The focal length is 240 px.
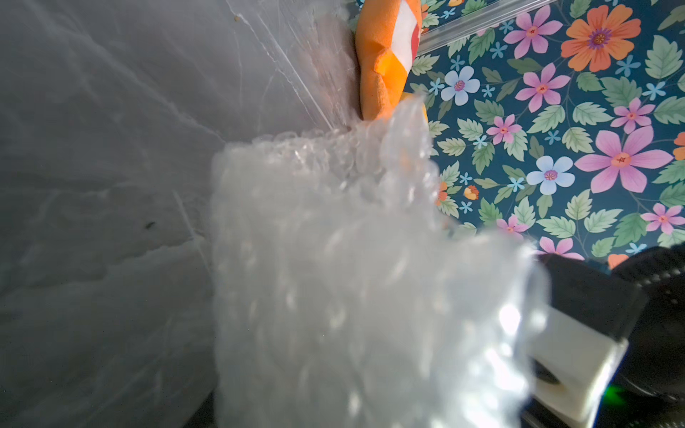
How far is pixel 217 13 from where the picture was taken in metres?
0.137

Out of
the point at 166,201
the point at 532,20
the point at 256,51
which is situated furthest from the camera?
the point at 532,20

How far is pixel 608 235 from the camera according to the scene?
1.817 feet

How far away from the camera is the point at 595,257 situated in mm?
572

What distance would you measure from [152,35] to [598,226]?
84.1cm

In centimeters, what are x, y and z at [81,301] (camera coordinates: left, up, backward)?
(7.9, -2.5, -7.6)

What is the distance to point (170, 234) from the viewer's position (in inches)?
4.00

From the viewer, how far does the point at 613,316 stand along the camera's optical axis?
0.069 metres

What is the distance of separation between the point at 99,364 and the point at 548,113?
0.799 meters

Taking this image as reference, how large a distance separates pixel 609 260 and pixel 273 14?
0.834 metres

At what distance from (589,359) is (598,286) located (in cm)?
2.1

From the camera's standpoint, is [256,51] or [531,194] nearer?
[256,51]

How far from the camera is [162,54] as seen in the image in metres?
0.106

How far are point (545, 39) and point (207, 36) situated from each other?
737 millimetres

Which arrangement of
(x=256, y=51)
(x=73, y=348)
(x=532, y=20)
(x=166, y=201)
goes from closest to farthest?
(x=73, y=348)
(x=166, y=201)
(x=256, y=51)
(x=532, y=20)

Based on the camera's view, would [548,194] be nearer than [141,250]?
No

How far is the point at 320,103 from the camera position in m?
0.246

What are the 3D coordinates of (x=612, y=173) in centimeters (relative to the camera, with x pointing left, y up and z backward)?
(-62.5, 8.9, -53.0)

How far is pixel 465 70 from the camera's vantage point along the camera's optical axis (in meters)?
0.605

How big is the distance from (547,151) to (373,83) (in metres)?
0.526

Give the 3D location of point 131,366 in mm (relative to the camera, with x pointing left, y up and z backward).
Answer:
(72, -51, -86)

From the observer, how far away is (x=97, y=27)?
0.282 feet

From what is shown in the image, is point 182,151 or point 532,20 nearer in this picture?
point 182,151
